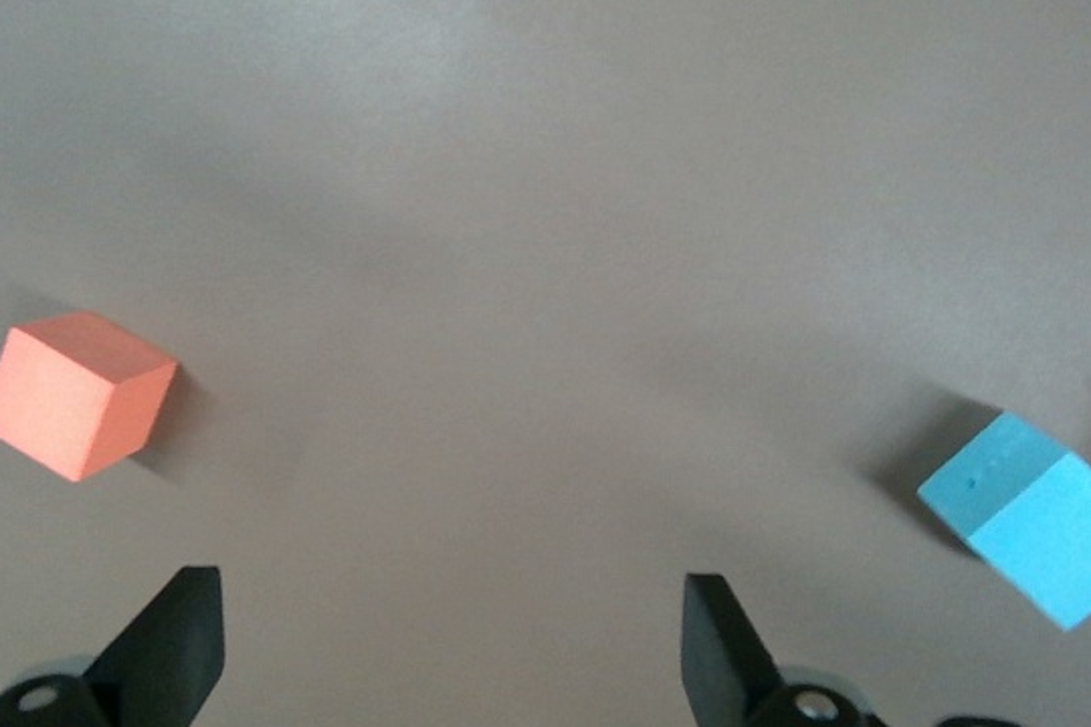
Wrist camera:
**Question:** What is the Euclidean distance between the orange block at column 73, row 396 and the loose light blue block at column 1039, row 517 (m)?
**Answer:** 0.456 m

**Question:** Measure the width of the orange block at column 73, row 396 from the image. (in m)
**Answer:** 0.088 m

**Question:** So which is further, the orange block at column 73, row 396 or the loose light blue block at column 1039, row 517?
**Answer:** the orange block

